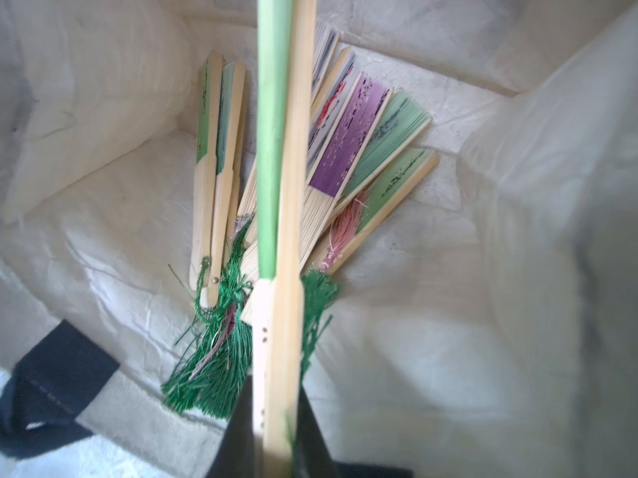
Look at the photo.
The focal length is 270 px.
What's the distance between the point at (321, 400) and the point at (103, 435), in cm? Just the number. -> 11.2
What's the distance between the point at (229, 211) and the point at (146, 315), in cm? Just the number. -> 9.9
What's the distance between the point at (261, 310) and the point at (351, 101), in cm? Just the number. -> 20.3
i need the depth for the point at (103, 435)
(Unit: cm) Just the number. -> 12.2
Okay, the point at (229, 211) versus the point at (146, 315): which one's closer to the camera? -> point at (146, 315)
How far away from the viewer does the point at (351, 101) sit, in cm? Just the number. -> 22.6
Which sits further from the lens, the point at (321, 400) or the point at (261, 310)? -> point at (321, 400)
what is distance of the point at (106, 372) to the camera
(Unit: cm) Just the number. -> 12.6
